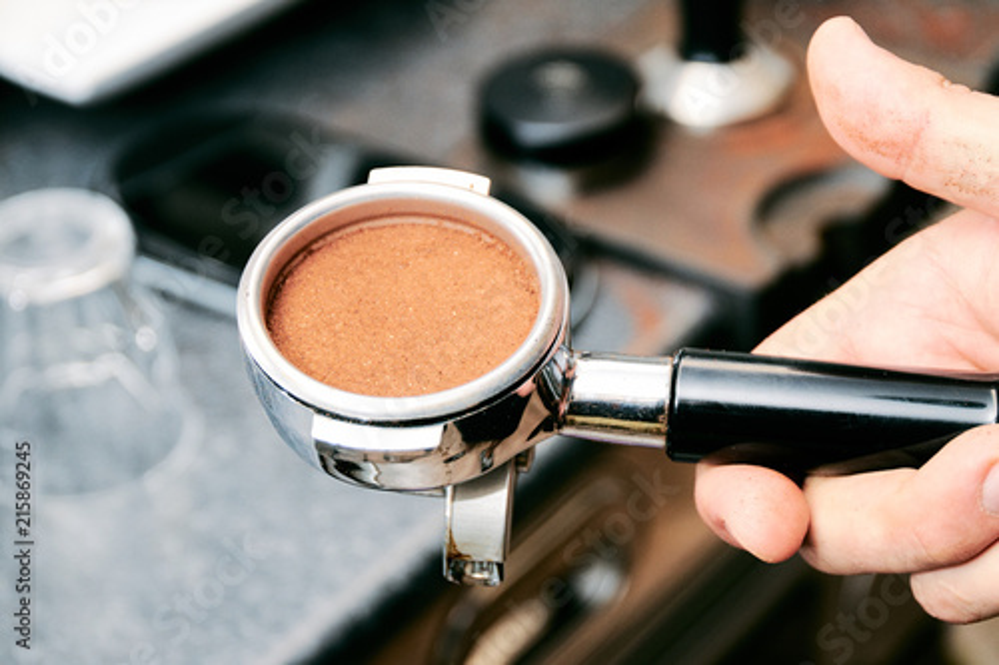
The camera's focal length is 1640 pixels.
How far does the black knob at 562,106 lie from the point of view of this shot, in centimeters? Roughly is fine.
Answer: It's 55 centimeters away.
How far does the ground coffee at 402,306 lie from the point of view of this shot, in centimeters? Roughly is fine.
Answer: It's 37 centimeters away.
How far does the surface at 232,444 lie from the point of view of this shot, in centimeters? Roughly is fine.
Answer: It's 49 centimeters away.
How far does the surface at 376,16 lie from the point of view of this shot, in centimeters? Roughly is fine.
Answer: It's 69 centimeters away.
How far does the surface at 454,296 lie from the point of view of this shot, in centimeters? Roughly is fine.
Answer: It's 37 centimeters away.
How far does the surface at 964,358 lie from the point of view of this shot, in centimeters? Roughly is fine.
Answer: It's 46 centimeters away.
